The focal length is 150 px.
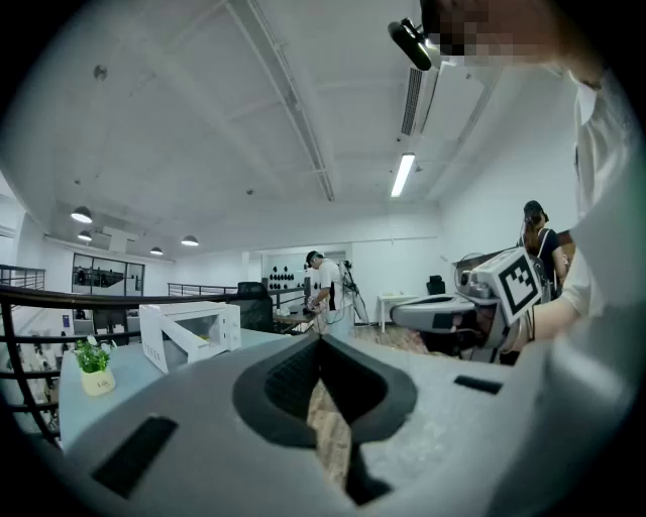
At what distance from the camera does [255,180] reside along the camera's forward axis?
3237 millimetres

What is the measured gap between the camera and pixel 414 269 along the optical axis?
3501 millimetres

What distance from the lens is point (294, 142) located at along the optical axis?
7.599 feet

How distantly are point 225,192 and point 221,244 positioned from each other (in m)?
1.851

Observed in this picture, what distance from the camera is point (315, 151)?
237.5 centimetres

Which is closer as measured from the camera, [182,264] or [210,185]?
[210,185]

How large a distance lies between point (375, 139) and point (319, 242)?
269.4 centimetres

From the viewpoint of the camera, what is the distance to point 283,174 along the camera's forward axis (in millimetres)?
3156

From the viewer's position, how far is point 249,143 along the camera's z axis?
7.239ft

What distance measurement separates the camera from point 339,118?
179.5 cm

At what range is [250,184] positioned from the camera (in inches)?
132.69

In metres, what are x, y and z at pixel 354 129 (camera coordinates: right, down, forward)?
(0.522, -2.049, 1.980)

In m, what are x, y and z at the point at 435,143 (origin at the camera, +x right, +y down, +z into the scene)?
(1.921, -1.934, 1.855)

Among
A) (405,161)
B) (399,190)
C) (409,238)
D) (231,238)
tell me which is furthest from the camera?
(231,238)

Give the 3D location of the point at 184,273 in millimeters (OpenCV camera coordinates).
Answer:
(-5650, 632, 4965)

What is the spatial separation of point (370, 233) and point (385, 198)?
109.4 centimetres

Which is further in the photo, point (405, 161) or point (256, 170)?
point (256, 170)

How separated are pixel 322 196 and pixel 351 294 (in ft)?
10.546

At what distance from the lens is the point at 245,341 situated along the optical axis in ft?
2.825

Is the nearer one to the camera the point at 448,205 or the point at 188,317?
the point at 188,317

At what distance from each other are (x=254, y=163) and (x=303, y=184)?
1289mm

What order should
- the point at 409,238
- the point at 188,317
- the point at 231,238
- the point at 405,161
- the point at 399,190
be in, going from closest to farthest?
the point at 188,317
the point at 405,161
the point at 399,190
the point at 409,238
the point at 231,238

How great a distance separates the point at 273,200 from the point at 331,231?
200.7cm
